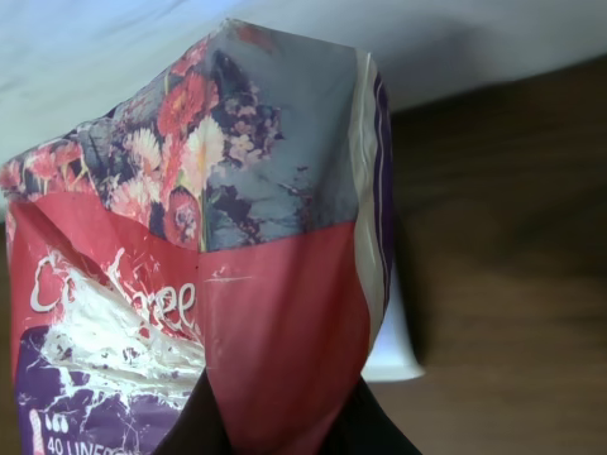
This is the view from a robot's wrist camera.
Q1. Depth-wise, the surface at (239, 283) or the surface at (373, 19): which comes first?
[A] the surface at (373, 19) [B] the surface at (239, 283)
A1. [B] the surface at (239, 283)

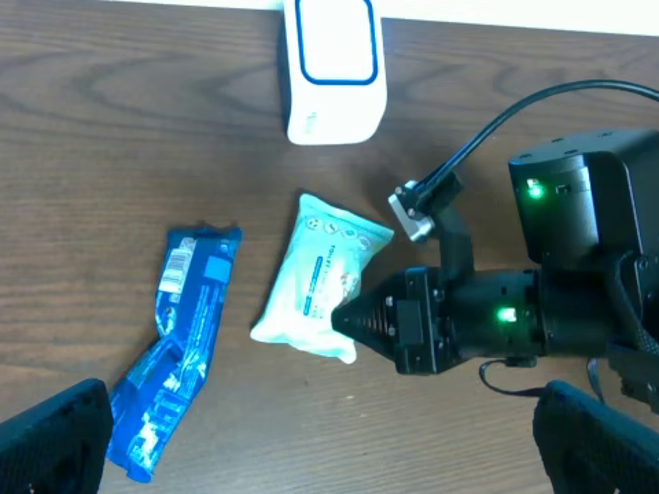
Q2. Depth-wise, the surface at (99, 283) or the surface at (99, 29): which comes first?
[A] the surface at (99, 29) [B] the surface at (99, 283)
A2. [B] the surface at (99, 283)

